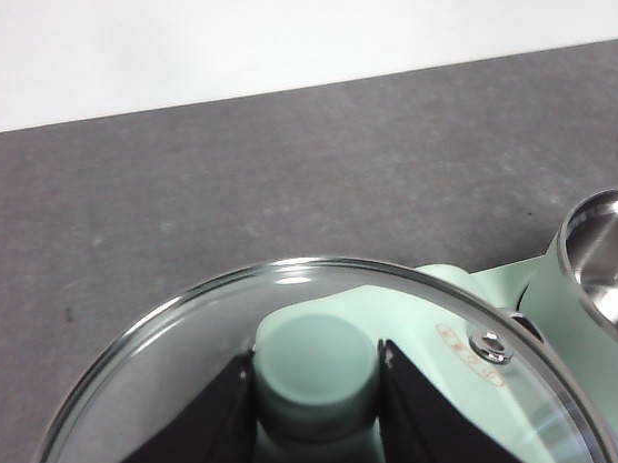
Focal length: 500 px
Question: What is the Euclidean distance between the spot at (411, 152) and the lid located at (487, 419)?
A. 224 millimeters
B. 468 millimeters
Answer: B

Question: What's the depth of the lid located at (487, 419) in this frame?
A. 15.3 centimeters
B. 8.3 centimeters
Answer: A

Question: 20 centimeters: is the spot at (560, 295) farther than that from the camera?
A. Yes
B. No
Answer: A

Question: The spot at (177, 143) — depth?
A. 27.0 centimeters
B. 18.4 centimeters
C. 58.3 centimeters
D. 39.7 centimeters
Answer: C

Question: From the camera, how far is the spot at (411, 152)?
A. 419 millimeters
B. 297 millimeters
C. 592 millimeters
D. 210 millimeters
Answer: C

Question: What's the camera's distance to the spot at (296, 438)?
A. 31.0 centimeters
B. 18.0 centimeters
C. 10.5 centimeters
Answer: C

